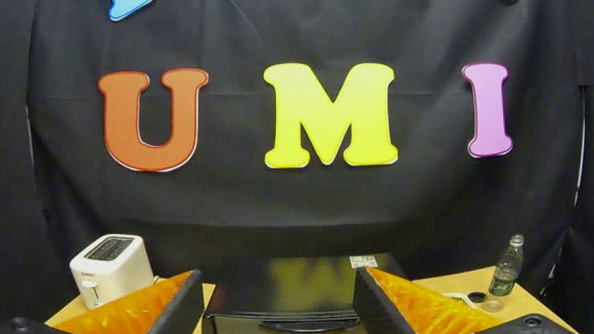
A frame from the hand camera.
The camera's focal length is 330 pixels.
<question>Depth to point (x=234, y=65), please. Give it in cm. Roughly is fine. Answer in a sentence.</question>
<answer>The depth of point (x=234, y=65) is 76 cm.</answer>
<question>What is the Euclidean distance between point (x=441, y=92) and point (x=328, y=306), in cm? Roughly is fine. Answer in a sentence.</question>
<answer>Between point (x=441, y=92) and point (x=328, y=306), the distance is 67 cm.</answer>
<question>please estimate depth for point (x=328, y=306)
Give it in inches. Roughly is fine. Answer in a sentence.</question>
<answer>From the viewpoint of this photo, point (x=328, y=306) is 17 in away.</answer>
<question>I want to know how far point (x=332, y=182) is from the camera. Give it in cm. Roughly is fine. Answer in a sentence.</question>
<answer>The distance between the lens and point (x=332, y=182) is 80 cm.</answer>
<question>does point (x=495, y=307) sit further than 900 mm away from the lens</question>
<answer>No</answer>
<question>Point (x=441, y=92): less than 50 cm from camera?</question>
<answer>No</answer>
